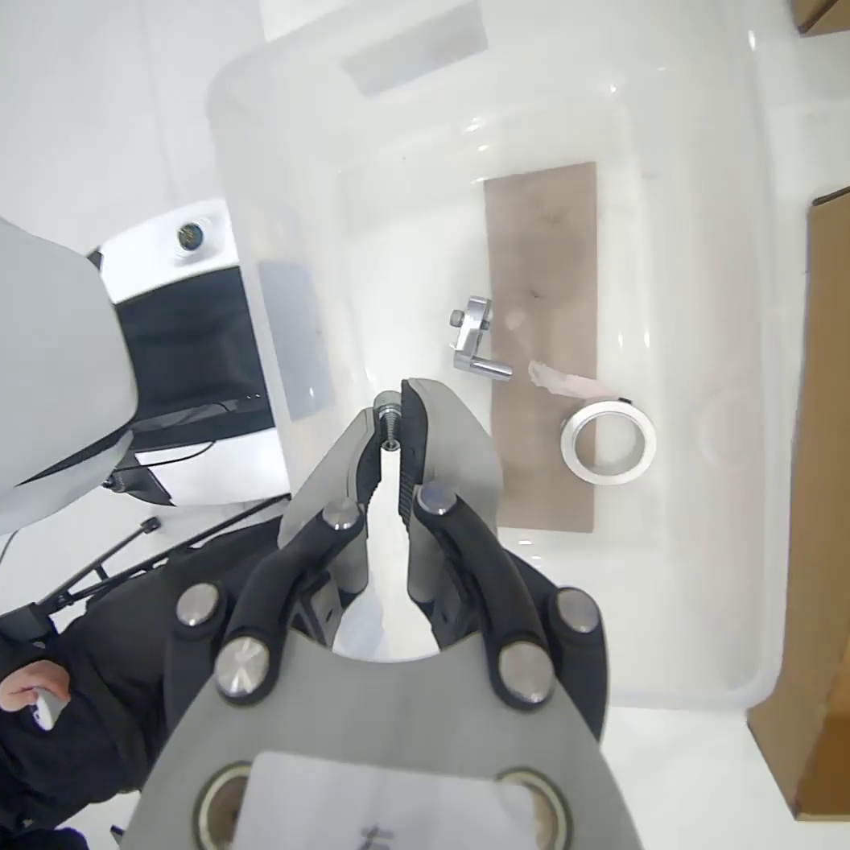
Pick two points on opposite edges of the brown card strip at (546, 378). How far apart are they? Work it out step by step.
Physical size: about 21.3 cm
Opposite edges: (539, 171), (552, 529)
Size in pixels = sqrt((552 - 539)^2 + (529 - 171)^2) = 358 px
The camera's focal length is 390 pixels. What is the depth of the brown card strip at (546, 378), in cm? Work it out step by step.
Depth = focal length * physical size / size in pixels = 390 * 21.3 / 358 = 23.2 cm
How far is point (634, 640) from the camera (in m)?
0.248
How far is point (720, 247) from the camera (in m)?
0.194
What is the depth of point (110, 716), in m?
0.682
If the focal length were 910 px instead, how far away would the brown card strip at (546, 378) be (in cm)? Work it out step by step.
Depth = focal length * physical size / size in pixels = 910 * 21.3 / 358 = 54.1 cm
